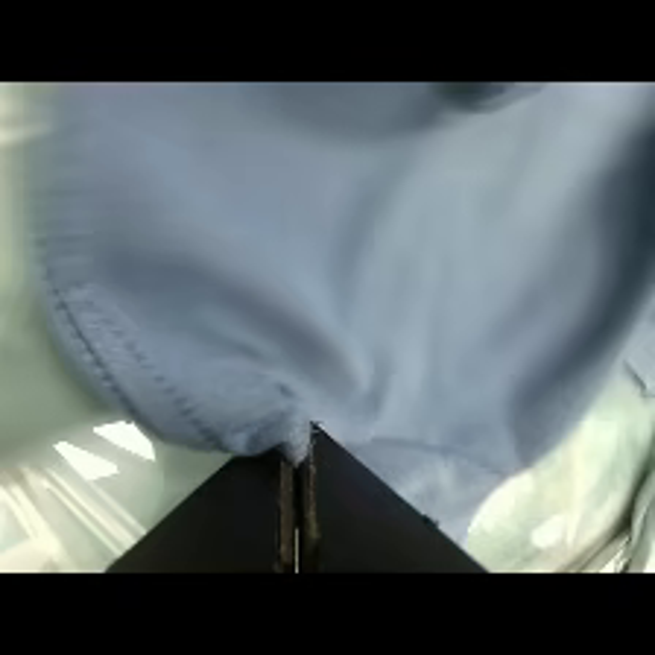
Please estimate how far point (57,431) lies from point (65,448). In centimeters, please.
0.5 centimeters
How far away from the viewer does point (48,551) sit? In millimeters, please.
157 millimeters
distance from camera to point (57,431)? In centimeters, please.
14.8 centimeters
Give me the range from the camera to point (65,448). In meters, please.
0.151 meters
